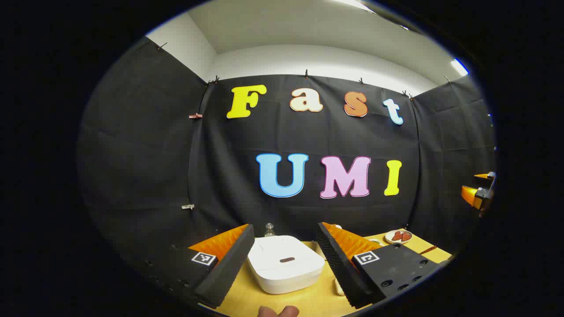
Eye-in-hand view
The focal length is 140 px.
less depth (the point at (263, 81) vs the point at (328, 201))	the point at (328, 201)
the point at (328, 201) ↔ the point at (260, 199) distance	0.435 metres
distance between the point at (281, 168) and the point at (263, 81)	0.795 metres
measured distance the point at (291, 71) to the point at (279, 78)	0.133 metres
camera-to-point at (291, 71) distance	0.955 metres
the point at (281, 168) depth from viewpoint	0.886 metres
camera range to the point at (260, 199)	0.865 metres
the point at (279, 78) observed depth	0.945 metres
